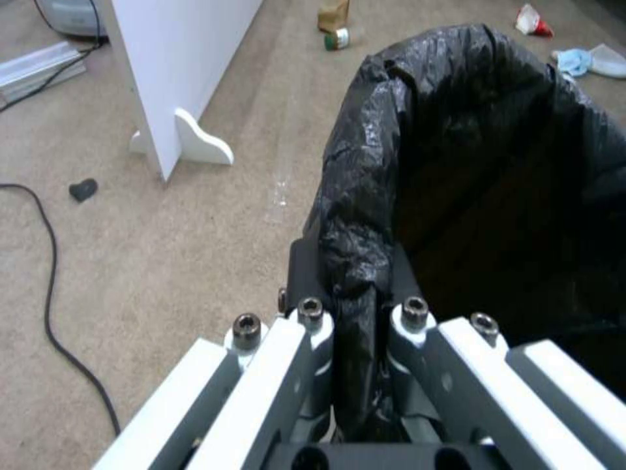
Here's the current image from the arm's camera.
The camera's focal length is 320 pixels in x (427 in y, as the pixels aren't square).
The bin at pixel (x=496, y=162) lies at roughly 6 inches from the camera.
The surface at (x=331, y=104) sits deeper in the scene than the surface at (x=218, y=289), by 15 inches.
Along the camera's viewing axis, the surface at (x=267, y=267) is 26 inches out.
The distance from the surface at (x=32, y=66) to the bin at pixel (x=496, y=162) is 55 inches.
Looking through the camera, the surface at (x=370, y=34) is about 53 inches away.
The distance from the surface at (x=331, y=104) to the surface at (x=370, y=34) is 19 inches.
